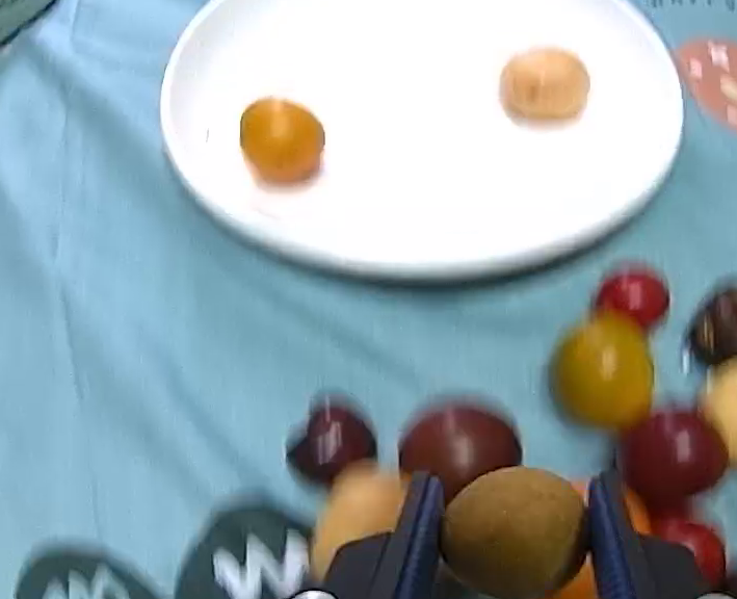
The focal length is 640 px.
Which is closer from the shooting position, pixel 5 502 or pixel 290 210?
pixel 5 502

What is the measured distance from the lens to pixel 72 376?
24.4cm

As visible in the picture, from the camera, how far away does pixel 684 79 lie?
32.5 centimetres

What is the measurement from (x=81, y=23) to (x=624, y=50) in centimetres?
34.7

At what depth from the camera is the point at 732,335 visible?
221 millimetres

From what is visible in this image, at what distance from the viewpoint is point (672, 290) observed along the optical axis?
0.831ft

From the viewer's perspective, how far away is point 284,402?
23.6cm

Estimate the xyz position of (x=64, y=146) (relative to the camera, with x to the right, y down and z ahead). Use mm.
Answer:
(-168, -82, 313)

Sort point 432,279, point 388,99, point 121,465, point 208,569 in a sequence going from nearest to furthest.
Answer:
1. point 208,569
2. point 121,465
3. point 432,279
4. point 388,99

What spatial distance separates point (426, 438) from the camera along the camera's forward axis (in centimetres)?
19.7

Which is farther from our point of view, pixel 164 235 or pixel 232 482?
pixel 164 235

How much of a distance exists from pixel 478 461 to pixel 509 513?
3.32 inches

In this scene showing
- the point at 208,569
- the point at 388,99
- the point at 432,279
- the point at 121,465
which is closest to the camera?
the point at 208,569

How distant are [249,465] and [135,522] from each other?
0.162ft

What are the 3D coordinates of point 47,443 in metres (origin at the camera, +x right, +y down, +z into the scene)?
(-0.132, 0.054, 0.229)

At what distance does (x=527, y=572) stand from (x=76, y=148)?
1.006ft

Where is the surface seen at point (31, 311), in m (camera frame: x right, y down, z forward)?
(-0.154, 0.004, 0.260)

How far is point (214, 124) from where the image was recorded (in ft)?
0.986

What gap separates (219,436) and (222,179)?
0.371 feet

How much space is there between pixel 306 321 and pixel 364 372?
3.2 centimetres

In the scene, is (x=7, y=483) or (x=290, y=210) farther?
(x=290, y=210)

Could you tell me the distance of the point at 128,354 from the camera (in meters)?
0.248

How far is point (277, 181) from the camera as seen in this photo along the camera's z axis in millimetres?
278
